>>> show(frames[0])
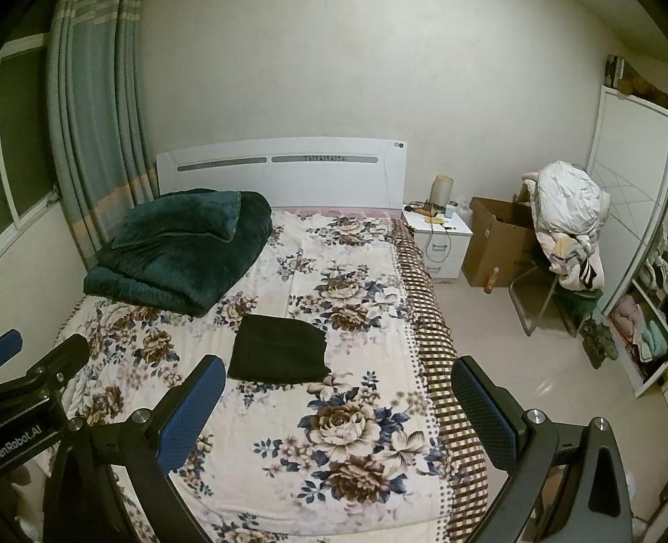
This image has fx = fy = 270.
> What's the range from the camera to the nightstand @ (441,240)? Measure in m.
Approx. 1.67 metres.
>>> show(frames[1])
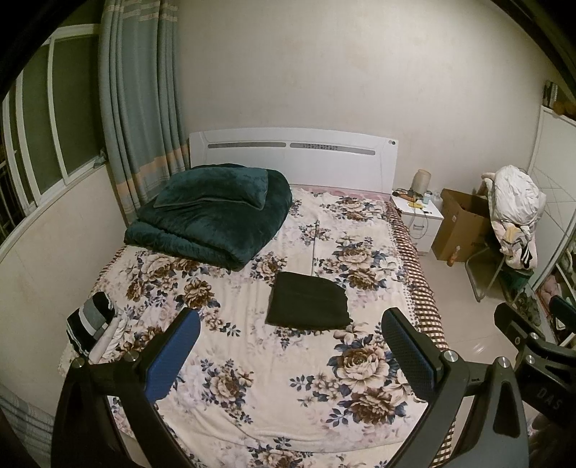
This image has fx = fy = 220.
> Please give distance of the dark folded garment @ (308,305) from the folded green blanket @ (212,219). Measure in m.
Approx. 0.61 metres.
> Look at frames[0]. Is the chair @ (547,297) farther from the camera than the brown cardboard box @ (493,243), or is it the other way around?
The brown cardboard box.
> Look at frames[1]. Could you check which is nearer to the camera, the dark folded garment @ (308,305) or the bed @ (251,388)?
The bed.
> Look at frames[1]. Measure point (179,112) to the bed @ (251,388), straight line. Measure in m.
Approx. 2.06 metres.
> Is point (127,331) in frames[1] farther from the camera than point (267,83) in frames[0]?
No.
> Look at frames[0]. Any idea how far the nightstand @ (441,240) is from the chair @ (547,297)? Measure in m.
Approx. 0.81 metres.
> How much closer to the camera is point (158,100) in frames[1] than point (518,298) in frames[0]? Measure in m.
0.52 metres.
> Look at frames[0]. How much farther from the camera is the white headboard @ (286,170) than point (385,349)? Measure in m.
Approx. 0.84 metres.
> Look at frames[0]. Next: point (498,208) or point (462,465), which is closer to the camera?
Point (462,465).
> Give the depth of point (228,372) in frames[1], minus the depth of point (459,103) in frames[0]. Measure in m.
-0.81 metres.
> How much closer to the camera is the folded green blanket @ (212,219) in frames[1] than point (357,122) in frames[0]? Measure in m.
0.53 metres.
